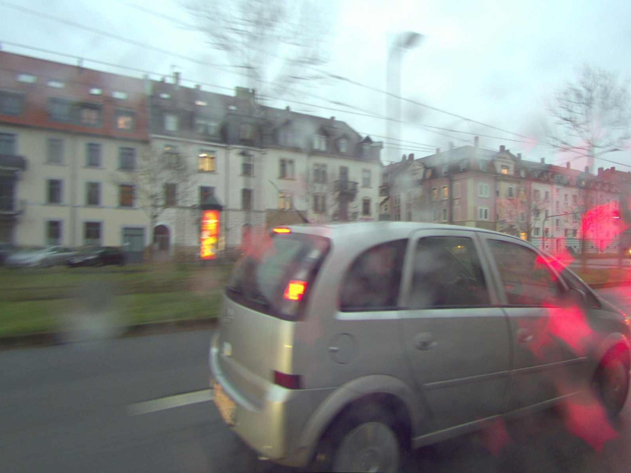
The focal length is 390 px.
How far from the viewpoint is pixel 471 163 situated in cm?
5760

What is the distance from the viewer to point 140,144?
121 feet

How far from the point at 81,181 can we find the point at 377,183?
3186 centimetres

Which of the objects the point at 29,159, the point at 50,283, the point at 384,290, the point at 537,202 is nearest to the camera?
the point at 384,290

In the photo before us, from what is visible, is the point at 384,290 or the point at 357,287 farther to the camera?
the point at 357,287

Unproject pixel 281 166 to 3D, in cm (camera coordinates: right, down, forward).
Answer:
(-411, -829, 4858)

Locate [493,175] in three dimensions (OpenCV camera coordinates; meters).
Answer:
(27.97, -9.27, 59.36)

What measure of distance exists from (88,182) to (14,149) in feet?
17.7

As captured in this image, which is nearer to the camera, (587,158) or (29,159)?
(587,158)

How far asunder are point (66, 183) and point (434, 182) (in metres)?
50.1

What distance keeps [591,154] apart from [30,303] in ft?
61.4

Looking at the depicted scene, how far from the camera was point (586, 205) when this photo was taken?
14.7m

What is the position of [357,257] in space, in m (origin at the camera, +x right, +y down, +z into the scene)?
(0.26, 0.13, 2.36)

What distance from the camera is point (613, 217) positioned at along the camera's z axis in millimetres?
42292

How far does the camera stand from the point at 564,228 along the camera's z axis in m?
68.9

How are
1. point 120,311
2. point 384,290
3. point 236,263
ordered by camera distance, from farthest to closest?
point 120,311 → point 384,290 → point 236,263

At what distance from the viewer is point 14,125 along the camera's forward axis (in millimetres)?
32736

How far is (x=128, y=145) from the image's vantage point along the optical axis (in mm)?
36417

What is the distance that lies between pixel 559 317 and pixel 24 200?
39.4 metres

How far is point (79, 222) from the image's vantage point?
34.7 meters

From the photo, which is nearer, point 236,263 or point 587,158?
point 236,263

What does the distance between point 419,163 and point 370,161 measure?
21643mm

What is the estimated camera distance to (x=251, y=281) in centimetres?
196
